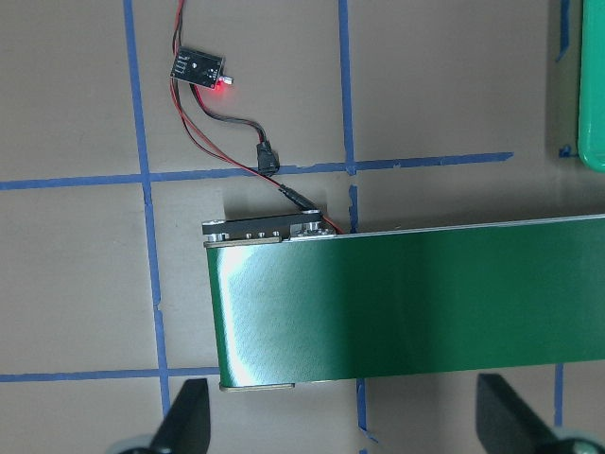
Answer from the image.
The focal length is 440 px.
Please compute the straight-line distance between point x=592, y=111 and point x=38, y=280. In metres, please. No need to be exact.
The distance is about 0.67 metres.
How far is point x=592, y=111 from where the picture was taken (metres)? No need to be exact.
It's roughly 0.49 metres from the lens.
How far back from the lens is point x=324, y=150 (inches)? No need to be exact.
Maybe 20 inches.
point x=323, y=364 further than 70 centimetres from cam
No.
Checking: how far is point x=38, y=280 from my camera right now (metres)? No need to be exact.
Close to 0.53 metres.
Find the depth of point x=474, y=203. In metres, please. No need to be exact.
Roughly 0.51 metres.
